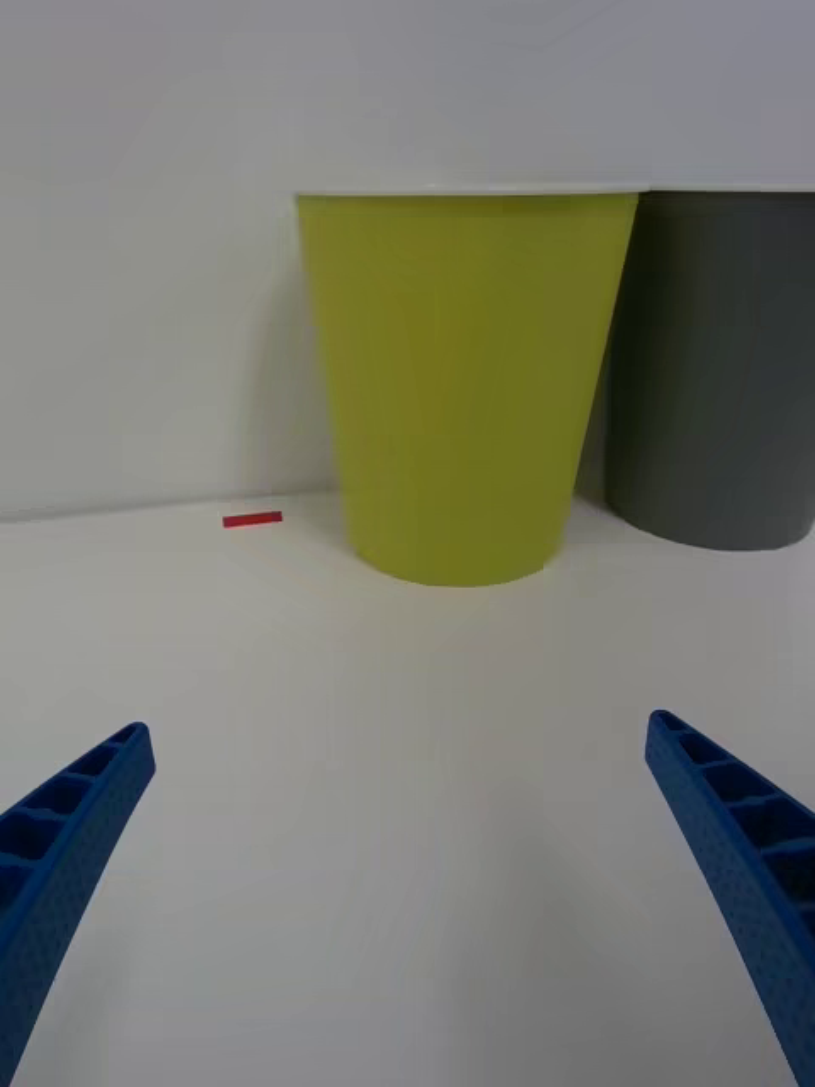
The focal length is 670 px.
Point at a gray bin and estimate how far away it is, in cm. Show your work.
Pixel: (712, 391)
Edge pixels: (710, 194), (710, 547)
Span in the image = 547 − 194 = 353 px
Actual span ≈ 22.8 cm
Depth = focal length × actual span ÷ span in the image = 670 × 22.8 ÷ 353 = 43.3 cm
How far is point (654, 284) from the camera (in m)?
0.418
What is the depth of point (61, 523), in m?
0.527
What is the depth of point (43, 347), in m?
0.475
